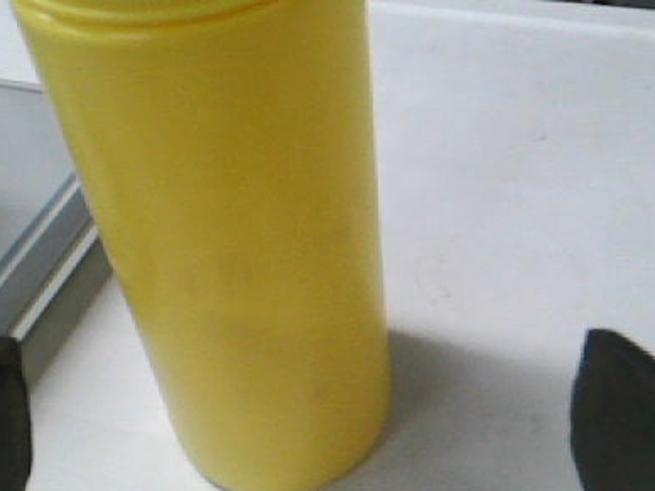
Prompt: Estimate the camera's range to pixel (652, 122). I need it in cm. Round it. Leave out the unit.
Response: 32

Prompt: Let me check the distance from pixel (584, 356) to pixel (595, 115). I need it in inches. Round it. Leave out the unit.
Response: 9

